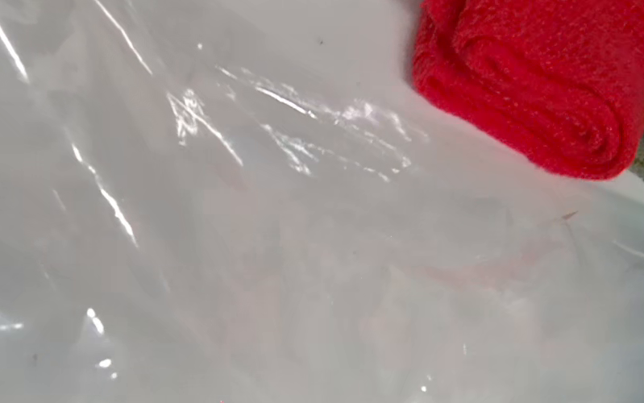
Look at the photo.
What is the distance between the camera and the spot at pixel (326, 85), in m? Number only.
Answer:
0.285
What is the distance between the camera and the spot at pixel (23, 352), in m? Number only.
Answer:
0.189
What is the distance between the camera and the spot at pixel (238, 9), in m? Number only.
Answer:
0.280
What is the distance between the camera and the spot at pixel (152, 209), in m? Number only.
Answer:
0.228
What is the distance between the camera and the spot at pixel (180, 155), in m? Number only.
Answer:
0.242
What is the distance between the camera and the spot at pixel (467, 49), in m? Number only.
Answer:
0.283
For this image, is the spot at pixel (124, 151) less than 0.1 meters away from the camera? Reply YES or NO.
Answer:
NO
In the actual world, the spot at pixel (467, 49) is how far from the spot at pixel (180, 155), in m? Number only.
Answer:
0.143
